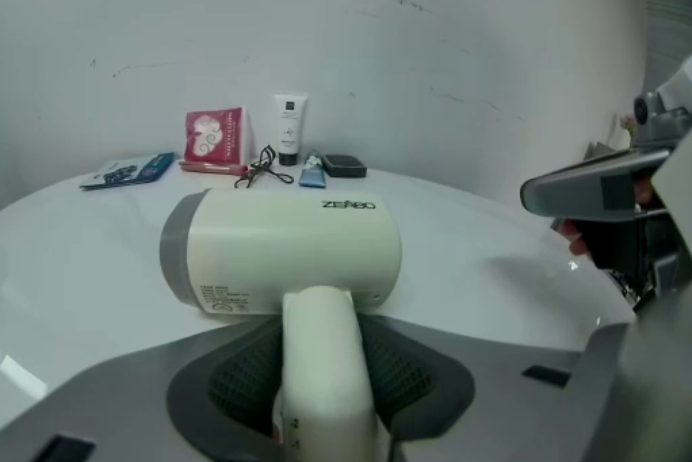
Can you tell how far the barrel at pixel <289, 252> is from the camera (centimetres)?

9.4 cm

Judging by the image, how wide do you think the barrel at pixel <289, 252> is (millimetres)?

54 mm

